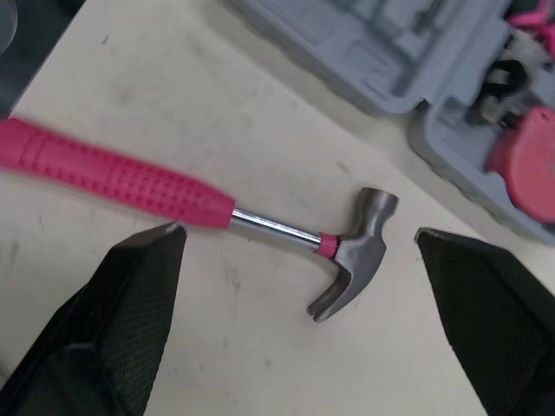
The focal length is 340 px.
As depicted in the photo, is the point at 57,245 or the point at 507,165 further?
the point at 507,165

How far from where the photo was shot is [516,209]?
0.597ft

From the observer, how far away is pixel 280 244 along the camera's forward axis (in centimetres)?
17.2

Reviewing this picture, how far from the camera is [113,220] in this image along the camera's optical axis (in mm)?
155

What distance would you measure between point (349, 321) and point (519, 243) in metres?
0.112

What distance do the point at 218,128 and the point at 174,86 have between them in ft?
0.090

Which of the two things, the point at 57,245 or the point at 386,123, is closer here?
the point at 57,245

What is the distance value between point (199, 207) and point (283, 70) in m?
0.077

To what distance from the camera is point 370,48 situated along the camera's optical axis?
0.167m

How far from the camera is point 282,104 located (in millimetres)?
167

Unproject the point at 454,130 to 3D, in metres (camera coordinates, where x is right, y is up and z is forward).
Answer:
(0.095, 0.042, 0.179)

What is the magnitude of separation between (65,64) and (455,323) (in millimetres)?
176

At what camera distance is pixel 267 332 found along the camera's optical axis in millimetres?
172

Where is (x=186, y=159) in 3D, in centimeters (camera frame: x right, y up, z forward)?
(-4.2, 2.4, 16.1)

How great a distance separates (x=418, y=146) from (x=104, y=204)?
0.157 metres

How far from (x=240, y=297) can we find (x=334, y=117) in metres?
0.102

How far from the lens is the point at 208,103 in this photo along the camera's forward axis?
161 mm

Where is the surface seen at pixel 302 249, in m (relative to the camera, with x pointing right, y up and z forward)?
(0.013, -0.020, 0.174)

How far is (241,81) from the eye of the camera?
0.163 meters

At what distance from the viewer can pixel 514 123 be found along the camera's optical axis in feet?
0.603
